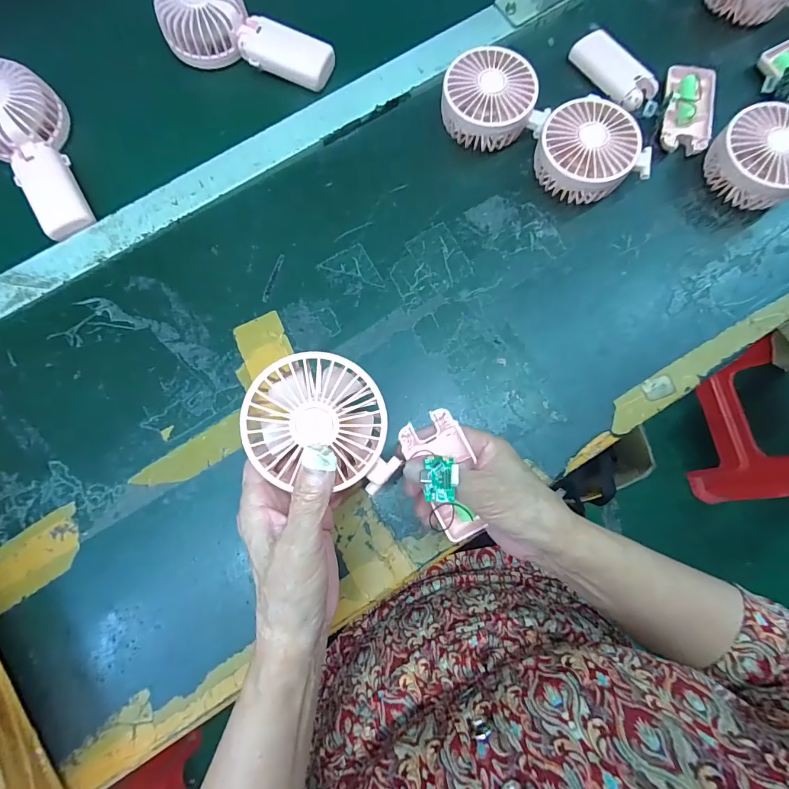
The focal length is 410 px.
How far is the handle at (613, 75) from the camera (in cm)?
41.7
